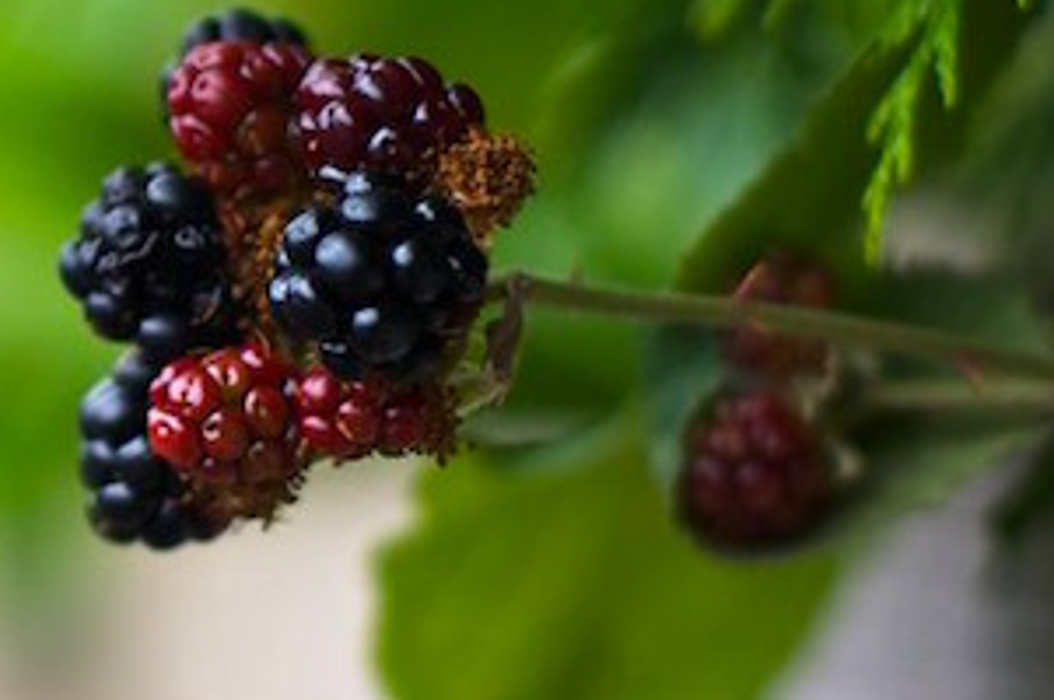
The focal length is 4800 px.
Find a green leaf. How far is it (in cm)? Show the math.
Pixel: (614, 610)
Endpoints: (383, 680), (1020, 449)
Size in the image = √((1020 - 383)² + (680 - 449)²) = 678 px
True size ≈ 5.8 cm
Distance = focal length × true size / size in the image = 4800 × 5.8 / 678 = 41.1 cm
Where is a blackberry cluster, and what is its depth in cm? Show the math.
Pixel: (285, 278)
Endpoints: (138, 537), (404, 61)
Size in the image = √((404 - 138)² + (537 - 61)²) = 545 px
True size ≈ 3.6 cm
Distance = focal length × true size / size in the image = 4800 × 3.6 / 545 = 31.7 cm
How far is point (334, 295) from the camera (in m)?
0.311
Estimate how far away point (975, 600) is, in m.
0.408
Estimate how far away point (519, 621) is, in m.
0.413
